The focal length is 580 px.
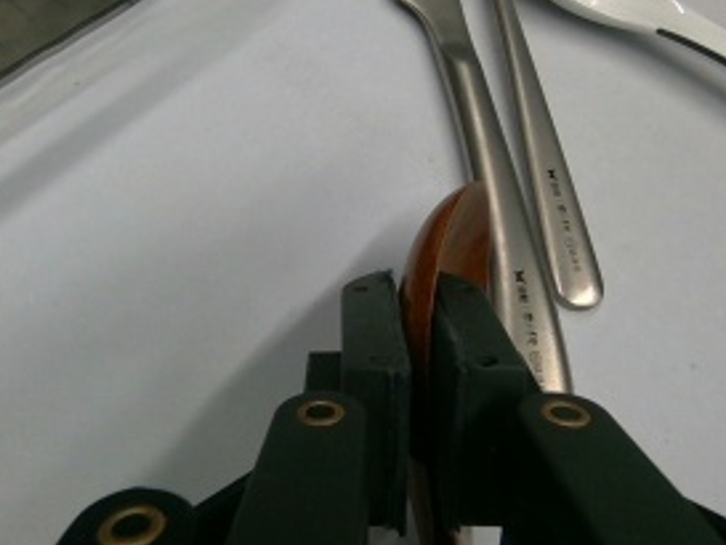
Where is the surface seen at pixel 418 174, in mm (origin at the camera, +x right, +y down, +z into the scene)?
(15, -26, 151)

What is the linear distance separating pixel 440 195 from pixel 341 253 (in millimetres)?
32

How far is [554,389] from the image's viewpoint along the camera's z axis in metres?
0.121

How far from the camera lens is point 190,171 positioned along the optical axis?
142 mm

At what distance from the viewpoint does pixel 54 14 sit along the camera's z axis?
0.493 ft

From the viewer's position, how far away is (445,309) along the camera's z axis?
89mm

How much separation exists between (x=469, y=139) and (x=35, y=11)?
11.8 centimetres

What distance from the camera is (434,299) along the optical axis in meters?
0.094

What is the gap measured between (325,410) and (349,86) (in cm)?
11.5

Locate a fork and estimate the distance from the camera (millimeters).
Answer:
(543, 166), 154 millimeters

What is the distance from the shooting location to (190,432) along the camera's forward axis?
4.44 inches

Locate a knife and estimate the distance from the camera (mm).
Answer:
(477, 112), 158 mm

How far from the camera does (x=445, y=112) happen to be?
163 mm

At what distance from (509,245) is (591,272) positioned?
0.072 ft

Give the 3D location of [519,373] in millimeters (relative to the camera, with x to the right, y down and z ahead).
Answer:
(20, 13, 74)

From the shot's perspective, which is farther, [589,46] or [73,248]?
[589,46]

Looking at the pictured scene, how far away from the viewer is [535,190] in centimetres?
15.1

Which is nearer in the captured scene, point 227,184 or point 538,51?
point 227,184

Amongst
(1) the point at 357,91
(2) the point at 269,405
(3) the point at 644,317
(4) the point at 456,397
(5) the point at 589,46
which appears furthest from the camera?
(5) the point at 589,46
